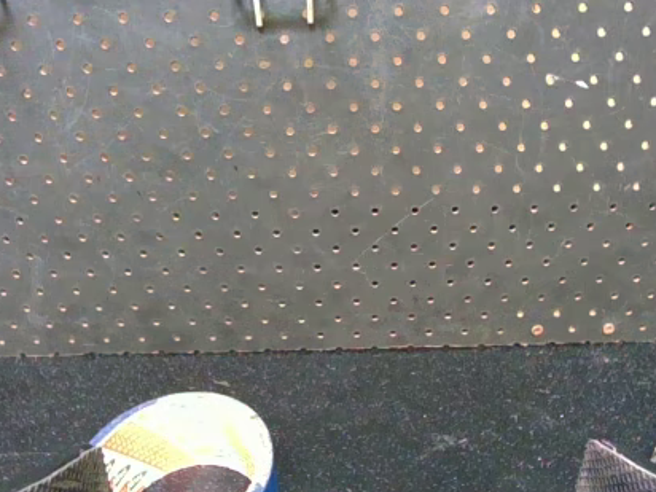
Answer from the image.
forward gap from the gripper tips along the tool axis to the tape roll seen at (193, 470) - 135 mm
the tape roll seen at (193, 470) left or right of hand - Left
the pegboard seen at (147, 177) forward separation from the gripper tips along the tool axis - 252 mm
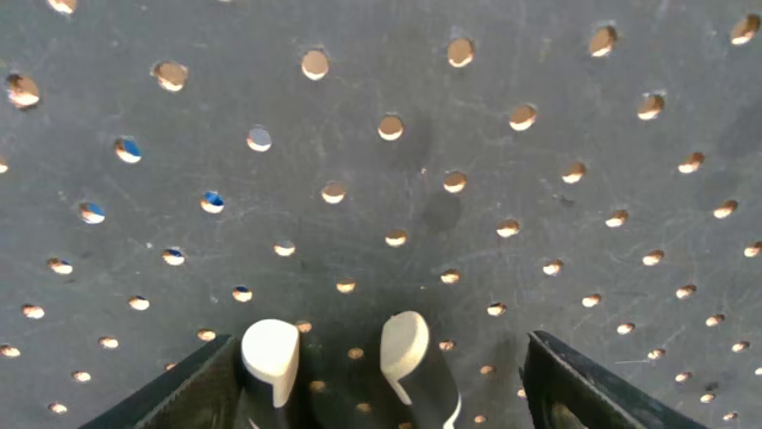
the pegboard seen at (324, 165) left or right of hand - Left
